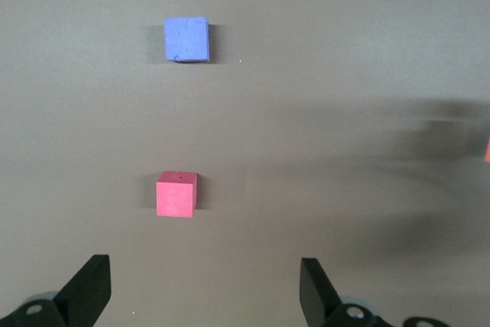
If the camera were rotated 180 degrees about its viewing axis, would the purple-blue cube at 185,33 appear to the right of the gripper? yes
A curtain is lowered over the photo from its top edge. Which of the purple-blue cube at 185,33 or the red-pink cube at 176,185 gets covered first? the purple-blue cube
